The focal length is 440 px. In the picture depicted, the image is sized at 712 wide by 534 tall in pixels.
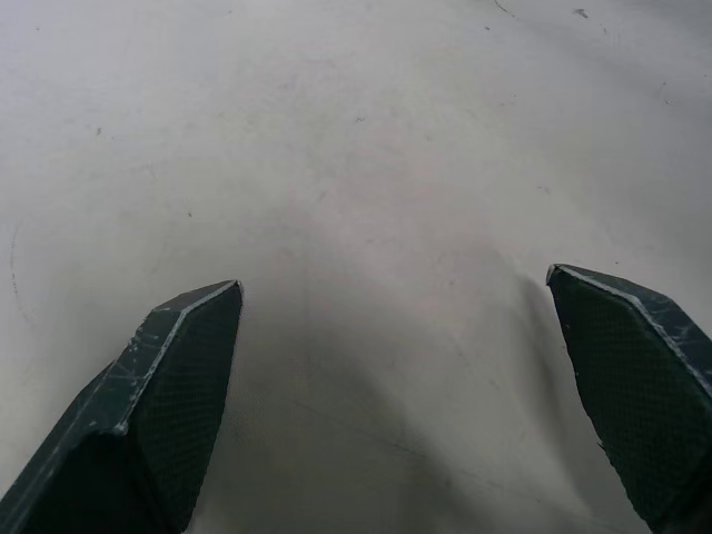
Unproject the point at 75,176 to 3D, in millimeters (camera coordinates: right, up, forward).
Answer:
(-80, 26, 123)

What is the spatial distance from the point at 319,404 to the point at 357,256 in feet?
0.13

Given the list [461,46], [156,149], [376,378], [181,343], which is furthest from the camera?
[461,46]

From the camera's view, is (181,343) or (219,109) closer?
(181,343)

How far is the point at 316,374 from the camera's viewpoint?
3.89 inches

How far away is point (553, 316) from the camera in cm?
10.7

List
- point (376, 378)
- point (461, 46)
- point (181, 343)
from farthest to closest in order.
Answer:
point (461, 46) > point (376, 378) > point (181, 343)

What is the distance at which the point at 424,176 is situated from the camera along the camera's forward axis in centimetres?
13.0

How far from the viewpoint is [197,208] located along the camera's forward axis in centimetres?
12.0

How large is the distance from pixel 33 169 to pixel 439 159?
0.386ft

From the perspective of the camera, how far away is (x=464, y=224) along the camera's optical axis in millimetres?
121

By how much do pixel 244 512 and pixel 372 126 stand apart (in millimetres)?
113

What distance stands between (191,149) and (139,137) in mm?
17

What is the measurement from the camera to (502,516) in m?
0.08

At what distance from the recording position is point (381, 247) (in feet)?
0.38

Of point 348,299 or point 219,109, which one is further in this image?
point 219,109

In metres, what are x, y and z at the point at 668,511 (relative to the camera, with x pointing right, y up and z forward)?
(0.046, -0.036, 0.064)

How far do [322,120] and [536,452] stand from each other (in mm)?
112

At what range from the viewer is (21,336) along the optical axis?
0.10 meters

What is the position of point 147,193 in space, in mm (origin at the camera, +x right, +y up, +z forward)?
(-58, 21, 122)

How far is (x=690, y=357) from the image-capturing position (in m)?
0.06

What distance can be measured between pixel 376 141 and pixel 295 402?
3.29 inches

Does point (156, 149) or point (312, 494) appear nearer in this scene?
point (312, 494)
